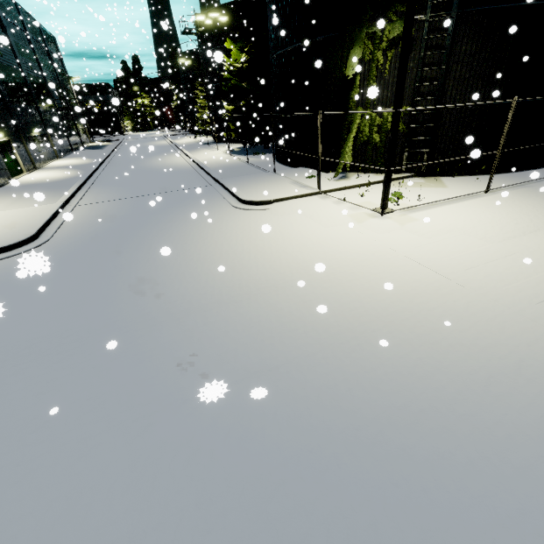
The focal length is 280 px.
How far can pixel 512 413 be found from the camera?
136 inches

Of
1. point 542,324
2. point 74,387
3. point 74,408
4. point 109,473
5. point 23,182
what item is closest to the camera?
point 109,473

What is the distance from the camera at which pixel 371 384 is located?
13.0ft

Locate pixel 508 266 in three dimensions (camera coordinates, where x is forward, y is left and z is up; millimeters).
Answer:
(6337, -5369, 122)

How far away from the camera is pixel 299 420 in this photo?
357cm

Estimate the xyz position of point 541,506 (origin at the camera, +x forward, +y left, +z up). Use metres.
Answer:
(2.67, -2.56, -2.23)

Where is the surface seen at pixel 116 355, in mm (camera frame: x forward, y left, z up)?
(4771, 2623, -1405)

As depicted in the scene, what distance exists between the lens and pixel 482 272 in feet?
20.3

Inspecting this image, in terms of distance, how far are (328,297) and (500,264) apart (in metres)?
4.21

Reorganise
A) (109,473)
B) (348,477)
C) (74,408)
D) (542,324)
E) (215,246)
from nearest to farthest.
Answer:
1. (348,477)
2. (109,473)
3. (74,408)
4. (542,324)
5. (215,246)

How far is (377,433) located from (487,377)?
190 centimetres

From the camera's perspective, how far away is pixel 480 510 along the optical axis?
2.69 m

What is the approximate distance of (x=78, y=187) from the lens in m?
16.1

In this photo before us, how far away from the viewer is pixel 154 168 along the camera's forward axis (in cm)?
2166

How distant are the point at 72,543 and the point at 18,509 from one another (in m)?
0.80

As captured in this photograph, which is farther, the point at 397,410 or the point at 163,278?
the point at 163,278

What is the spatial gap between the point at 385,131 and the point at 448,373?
12.3 m

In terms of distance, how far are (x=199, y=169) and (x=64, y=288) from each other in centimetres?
1487

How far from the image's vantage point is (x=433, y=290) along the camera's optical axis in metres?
5.75

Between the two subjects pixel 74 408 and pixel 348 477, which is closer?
pixel 348 477

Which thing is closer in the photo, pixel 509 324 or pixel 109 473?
pixel 109 473

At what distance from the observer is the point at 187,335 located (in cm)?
505

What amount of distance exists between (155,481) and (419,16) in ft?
52.6
